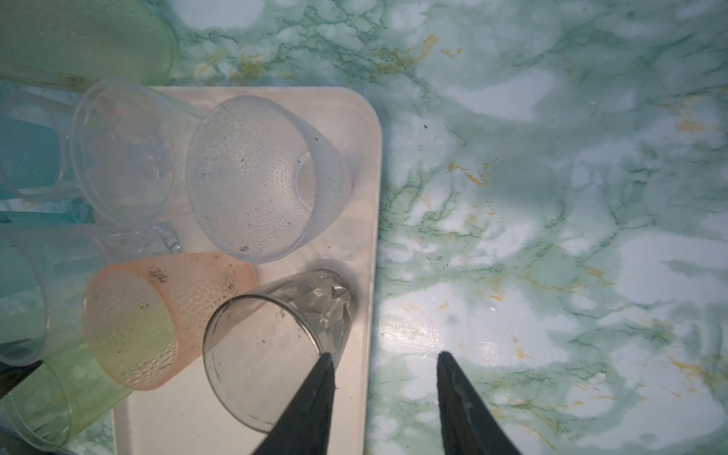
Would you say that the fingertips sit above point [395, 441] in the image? yes
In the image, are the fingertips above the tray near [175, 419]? yes
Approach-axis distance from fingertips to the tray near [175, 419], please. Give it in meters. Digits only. 0.088
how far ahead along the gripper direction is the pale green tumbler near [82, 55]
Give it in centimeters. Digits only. 13.4
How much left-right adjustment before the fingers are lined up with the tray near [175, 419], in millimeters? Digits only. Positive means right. -211
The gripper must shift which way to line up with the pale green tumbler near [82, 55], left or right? left
